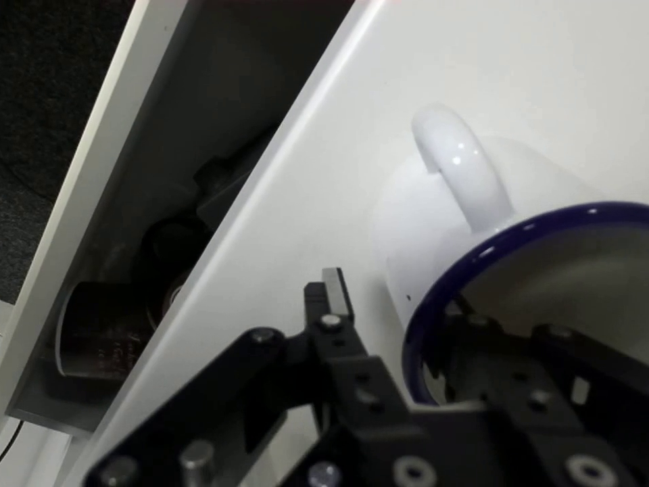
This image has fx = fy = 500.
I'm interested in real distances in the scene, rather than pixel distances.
Q1. What distance is there between point (174, 62) and point (424, 88)? Tell me briefly.
A1. Straight line: 22.3 centimetres.

Q2. I want to know how far point (227, 28) is from point (466, 329). Tell me briefly.
A2. Best guess: 29.4 centimetres.

Q3. Is the camera closer to point (466, 329) than to point (227, 28)? Return a boolean.
A3. true

Q4. Camera distance of point (43, 145)? Tell me briefly.
A4. 107.9 centimetres, roughly.

Q5. Which one is more in the foreground, point (612, 161) or point (543, 432)? Tell me briefly.
A5. Going with point (543, 432).

Q6. Which is closer to the camera if you compare point (424, 88) and point (174, 62)? Tell me briefly.
A6. Pretty sure it's point (424, 88).

